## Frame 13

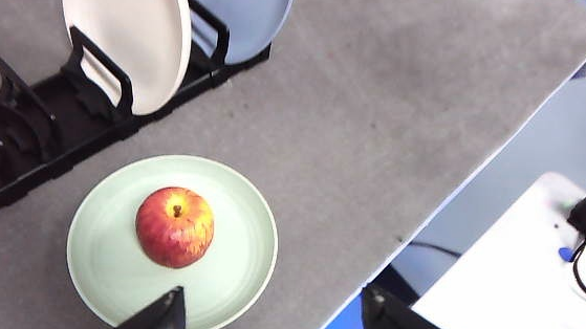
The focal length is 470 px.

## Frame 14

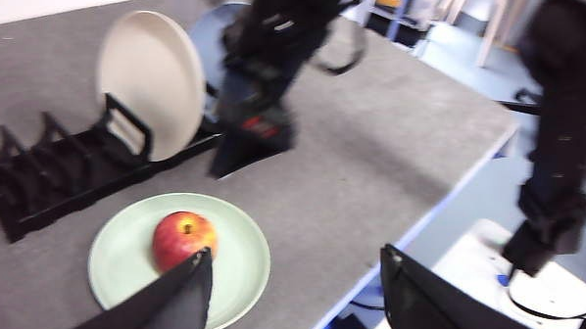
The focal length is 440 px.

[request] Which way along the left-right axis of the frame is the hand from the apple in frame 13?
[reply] right
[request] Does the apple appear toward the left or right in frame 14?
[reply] left
